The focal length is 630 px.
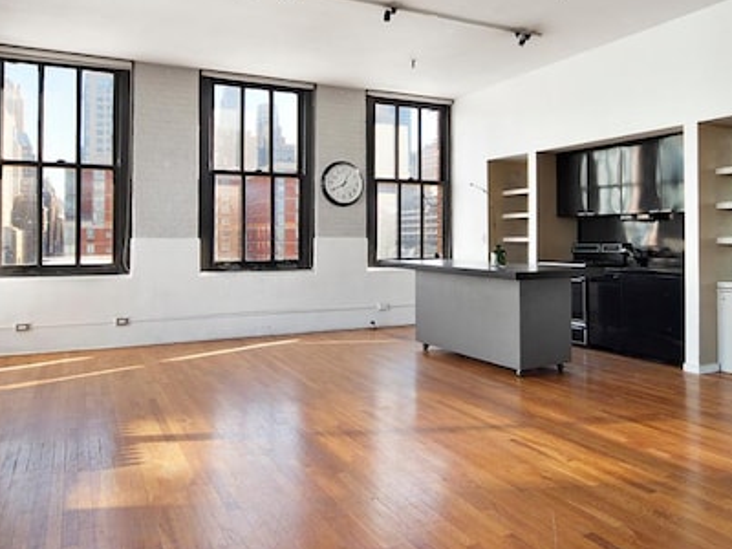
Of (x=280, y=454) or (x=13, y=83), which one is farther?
(x=13, y=83)

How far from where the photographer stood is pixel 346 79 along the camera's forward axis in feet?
25.2

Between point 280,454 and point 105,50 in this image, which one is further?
point 105,50

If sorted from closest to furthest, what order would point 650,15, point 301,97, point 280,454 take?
1. point 280,454
2. point 650,15
3. point 301,97

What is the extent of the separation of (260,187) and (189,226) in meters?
0.99

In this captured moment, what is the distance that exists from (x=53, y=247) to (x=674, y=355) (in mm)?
6244

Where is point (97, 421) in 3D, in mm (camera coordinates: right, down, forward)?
(-1702, 929, 4185)

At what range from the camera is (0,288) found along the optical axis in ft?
21.4

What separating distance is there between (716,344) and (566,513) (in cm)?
358

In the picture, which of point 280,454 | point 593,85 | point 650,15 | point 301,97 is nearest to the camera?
point 280,454

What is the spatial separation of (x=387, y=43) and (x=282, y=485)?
4.64 meters

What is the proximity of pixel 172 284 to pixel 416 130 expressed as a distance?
3865 mm

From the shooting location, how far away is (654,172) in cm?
599

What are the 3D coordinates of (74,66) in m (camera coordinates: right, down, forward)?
(-3.11, -2.23, 6.78)

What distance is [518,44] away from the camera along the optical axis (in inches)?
244

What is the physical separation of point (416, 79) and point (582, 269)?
319cm

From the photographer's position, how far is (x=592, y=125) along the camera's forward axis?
20.8ft

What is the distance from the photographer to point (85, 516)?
274 centimetres

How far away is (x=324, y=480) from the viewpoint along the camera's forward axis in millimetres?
3092

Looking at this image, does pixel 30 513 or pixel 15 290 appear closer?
pixel 30 513

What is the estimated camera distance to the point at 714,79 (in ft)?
16.7

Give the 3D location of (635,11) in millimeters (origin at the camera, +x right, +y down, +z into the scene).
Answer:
(2341, -2277, 5255)

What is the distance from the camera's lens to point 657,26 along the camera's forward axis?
5.59 metres
